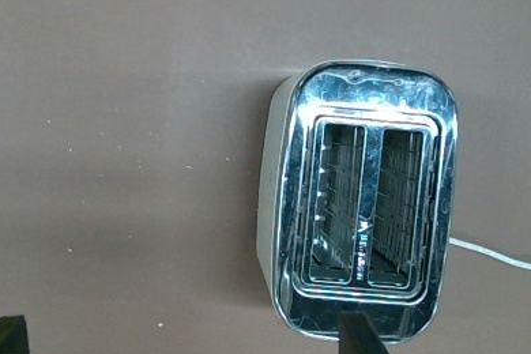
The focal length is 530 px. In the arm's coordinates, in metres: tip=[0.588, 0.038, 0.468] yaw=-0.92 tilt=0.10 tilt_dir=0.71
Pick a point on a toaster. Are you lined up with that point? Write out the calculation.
Toaster: at (356, 194)
Where the gripper would land: (208, 174)
Error right in the image: about 0.135 m
Error up in the image: about -0.004 m
Image right, in the arm's axes = (cos(yaw), sin(yaw)) = (cos(-0.92), sin(-0.92)) = (0.606, -0.796)
Image up, in the arm's axes = (-sin(yaw), cos(yaw)) = (0.796, 0.606)
Move = error right * image right + error up * image up = 0.135 * (0.606, -0.796) + (-0.004) * (0.796, 0.606) = (0.079, -0.110) m
Target = tip + move = (0.588, 0.038) + (0.079, -0.110) = (0.667, -0.072) m
Length of the move = sqrt(0.079^2 + (-0.110)^2) = 0.135 m
Lined up (within 0.02 m)? 0.135 >= 0.02, so no
